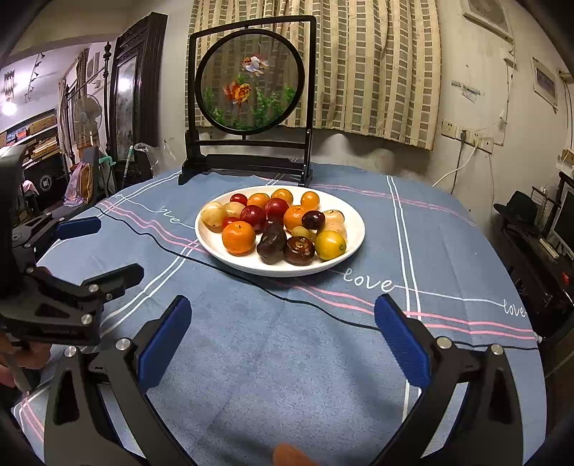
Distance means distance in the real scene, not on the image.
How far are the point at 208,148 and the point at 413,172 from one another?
1260 millimetres

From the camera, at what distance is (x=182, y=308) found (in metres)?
0.095

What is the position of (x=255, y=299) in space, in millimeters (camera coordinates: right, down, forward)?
(-32, 72, 235)

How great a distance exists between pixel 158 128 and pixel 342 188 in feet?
5.268

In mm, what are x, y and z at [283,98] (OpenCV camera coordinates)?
(-1, -327, 459)

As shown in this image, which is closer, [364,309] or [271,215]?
[364,309]

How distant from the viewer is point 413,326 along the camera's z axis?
0.075m

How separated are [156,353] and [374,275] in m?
0.258

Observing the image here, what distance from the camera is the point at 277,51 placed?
0.395 meters

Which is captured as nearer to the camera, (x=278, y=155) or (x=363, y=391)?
(x=363, y=391)

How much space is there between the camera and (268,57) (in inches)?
16.04

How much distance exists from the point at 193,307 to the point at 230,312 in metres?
0.044

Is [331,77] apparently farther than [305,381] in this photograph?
Yes

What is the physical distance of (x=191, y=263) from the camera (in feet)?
0.918

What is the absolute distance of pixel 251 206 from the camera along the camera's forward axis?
33.0cm

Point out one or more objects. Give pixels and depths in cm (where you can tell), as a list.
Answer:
- plate [349, 222]
- mandarin [238, 237]: 27.6 cm

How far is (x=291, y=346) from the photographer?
0.184 metres

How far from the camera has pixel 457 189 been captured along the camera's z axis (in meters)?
0.894
